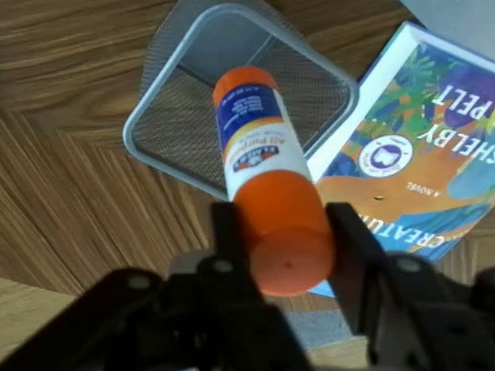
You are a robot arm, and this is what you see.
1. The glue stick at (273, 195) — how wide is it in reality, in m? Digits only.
0.025
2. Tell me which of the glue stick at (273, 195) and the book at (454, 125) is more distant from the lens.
book
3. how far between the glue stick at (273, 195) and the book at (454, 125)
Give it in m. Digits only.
0.292
